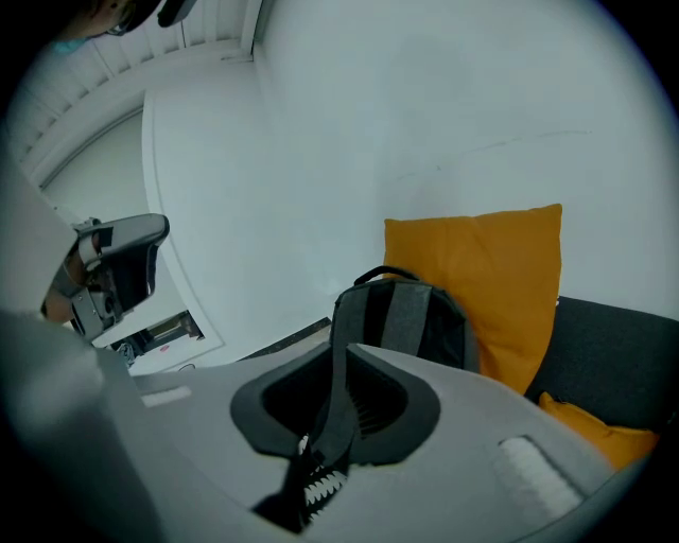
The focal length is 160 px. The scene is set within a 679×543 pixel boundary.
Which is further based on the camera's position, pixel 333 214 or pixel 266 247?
pixel 266 247

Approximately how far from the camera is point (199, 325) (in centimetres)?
89.7

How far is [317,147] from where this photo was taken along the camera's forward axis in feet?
2.158

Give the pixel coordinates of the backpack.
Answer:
(408, 319)

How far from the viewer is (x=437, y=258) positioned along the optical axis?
0.281 metres

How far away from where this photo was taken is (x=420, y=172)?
0.347 m

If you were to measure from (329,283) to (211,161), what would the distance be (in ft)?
3.877

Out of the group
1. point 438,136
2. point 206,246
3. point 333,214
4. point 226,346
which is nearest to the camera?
point 438,136

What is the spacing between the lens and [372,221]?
1.870 feet

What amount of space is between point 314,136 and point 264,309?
113.2 centimetres

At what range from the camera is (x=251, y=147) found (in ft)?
2.844

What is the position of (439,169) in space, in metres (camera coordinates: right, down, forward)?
(0.229, -0.232, 0.302)

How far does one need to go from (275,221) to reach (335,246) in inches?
19.53

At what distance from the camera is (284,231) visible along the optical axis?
107.7 centimetres

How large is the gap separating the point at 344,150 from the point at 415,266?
0.519 m

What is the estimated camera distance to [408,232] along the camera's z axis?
0.356 meters

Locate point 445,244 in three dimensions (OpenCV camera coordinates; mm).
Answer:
(200, -47, 275)

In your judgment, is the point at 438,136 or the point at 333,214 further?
the point at 333,214
